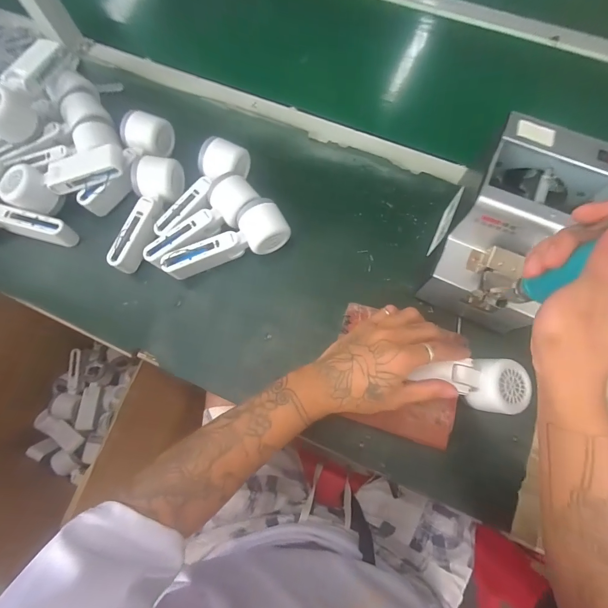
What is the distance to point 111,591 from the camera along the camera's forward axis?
23.5 cm

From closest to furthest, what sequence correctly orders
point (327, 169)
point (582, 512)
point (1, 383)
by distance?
point (582, 512) < point (327, 169) < point (1, 383)

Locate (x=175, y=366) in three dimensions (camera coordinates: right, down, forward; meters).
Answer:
(-0.160, 0.079, 0.411)

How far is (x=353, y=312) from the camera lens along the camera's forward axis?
39.3cm

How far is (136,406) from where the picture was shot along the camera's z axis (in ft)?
1.715

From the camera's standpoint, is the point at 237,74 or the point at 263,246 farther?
the point at 237,74

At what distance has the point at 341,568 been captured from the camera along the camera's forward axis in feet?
1.254

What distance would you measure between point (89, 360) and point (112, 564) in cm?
72.6

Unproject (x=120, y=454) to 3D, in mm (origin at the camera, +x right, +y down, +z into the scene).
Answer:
(-285, 234, 512)

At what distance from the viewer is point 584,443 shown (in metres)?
0.248

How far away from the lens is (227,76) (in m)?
1.731

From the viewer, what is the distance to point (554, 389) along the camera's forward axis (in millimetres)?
255

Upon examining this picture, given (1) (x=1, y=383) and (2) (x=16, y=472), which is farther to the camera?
(2) (x=16, y=472)

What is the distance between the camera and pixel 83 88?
1.639 ft

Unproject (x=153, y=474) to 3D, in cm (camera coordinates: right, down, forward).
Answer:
(-14.1, 15.9, 30.8)

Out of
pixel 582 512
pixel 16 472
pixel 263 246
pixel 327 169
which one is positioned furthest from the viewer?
pixel 16 472

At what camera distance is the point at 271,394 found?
1.090 ft

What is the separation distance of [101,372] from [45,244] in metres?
0.488

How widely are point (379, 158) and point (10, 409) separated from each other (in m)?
0.992

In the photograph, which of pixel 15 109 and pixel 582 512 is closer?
pixel 582 512

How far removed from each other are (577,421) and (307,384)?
8.65 inches

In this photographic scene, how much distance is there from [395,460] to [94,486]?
429 millimetres

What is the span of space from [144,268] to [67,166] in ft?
0.523
